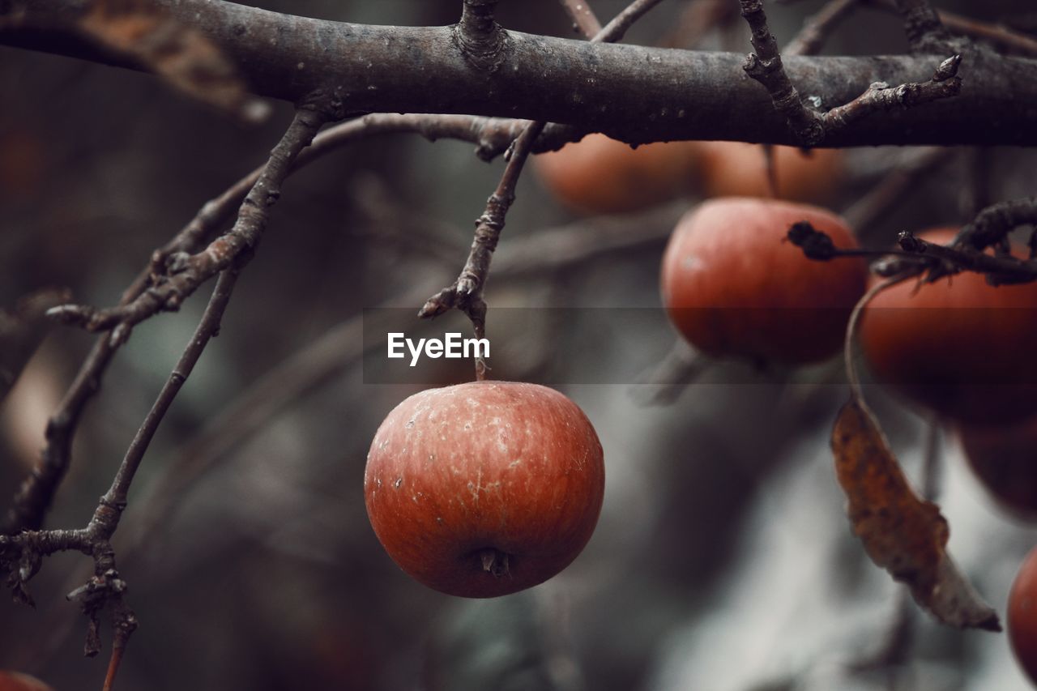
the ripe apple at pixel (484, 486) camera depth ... 0.411 metres
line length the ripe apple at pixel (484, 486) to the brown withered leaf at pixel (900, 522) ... 0.145 metres
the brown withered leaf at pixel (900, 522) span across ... 0.025 metres
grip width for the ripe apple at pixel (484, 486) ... 0.066 metres
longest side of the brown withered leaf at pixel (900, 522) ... 0.076 metres
